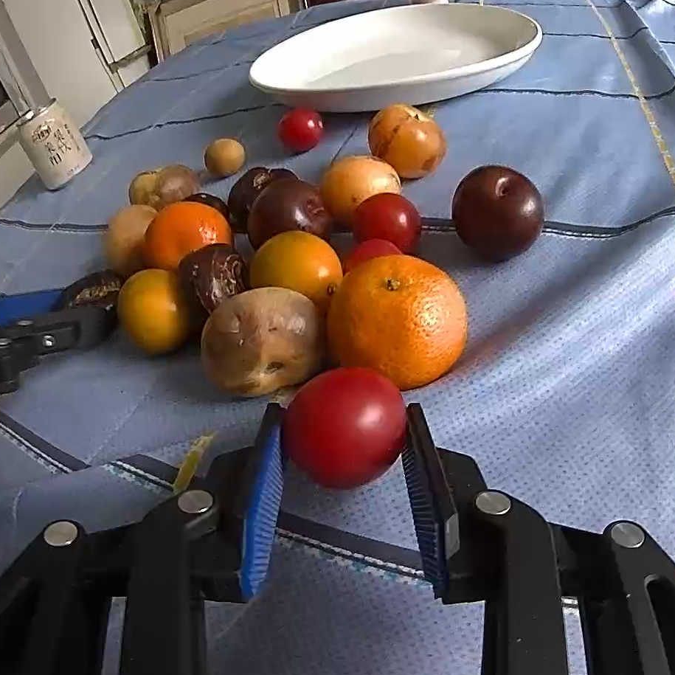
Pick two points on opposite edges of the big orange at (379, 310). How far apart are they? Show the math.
True size ≈ 4.6 cm
Edge pixels: (334, 291), (464, 347)
Apparent size = √((464 − 334)² + (347 − 291)²) = 142 px
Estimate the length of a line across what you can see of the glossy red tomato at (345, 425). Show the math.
True size ≈ 3.2 cm
Edge pixels: (345, 367), (345, 489)
Apparent size = 489 − 367 = 122 px
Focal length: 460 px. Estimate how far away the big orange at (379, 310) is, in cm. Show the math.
Distance = focal length × true size ÷ apparent size = 460 × 4.6 ÷ 142 = 14.9 cm
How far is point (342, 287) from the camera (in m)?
0.149
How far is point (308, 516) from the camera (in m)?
0.124
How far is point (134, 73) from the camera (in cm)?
146.5
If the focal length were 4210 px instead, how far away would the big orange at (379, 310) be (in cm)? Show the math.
Distance = focal length × true size ÷ apparent size = 4210 × 4.6 ÷ 142 = 136.4 cm
